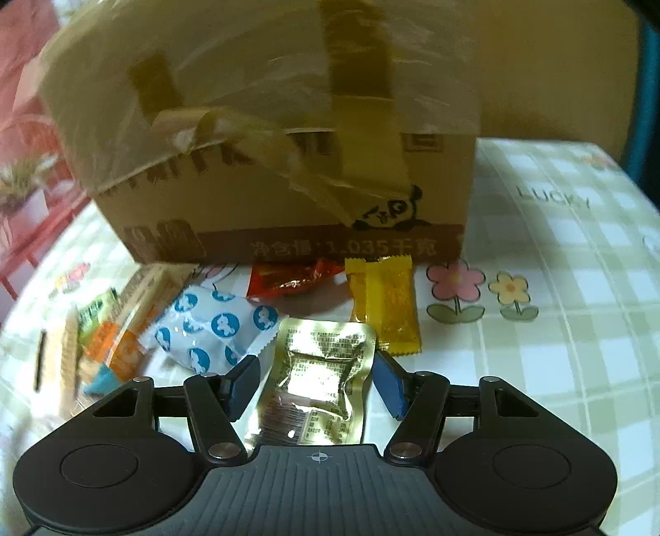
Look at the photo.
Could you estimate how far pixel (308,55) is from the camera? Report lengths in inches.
Around 4 in.
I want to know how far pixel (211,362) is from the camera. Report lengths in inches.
7 in from the camera.
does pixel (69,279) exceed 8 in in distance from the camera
Yep
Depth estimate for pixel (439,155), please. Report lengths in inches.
6 in or so.
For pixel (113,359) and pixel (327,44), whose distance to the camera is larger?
The farther one is pixel (113,359).
